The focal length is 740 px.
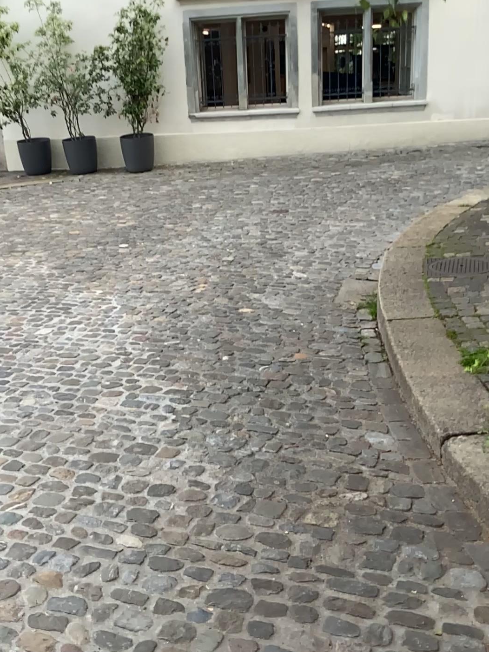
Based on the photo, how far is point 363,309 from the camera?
474 cm

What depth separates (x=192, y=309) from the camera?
4868 millimetres

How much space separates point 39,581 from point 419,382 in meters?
1.83

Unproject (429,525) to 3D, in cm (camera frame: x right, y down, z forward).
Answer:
(60, 65, 246)

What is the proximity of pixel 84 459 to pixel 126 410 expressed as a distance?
1.53ft

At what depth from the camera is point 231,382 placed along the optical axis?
3.71 meters

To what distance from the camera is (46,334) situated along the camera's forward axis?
4.59 metres

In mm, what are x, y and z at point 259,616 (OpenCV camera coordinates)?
(40, 818, 2106)

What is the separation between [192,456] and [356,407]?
0.80 m

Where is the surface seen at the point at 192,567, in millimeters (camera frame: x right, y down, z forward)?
(-163, 758, 2333)

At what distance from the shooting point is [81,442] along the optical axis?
10.5ft

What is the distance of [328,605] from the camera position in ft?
6.98

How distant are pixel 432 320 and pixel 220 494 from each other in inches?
72.0

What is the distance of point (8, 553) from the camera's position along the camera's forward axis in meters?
2.46

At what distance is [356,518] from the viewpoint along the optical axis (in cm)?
253

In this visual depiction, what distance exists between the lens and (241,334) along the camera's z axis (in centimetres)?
439
